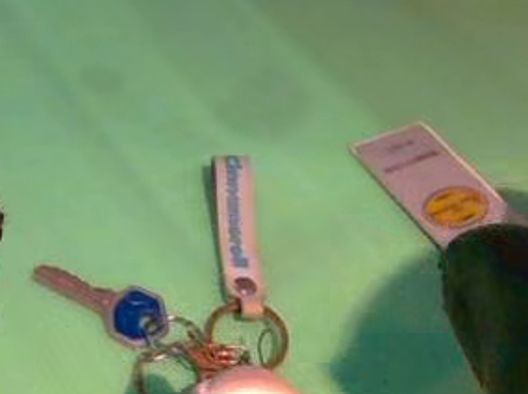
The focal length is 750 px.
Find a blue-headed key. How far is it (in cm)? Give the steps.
Location: (134, 313)
Endpoints: (38, 268), (166, 332)
Apparent span = sqrt((166 - 38)^2 + (332 - 268)^2) = 143 px
Physical span: about 5.0 cm
Distance = focal length * physical span / apparent span = 750 * 5.0 / 143 = 26.2 cm
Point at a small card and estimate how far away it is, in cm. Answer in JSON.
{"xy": [441, 193], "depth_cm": 34.5}
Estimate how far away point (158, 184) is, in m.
0.308
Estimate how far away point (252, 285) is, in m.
0.282
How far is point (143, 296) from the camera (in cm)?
26.6
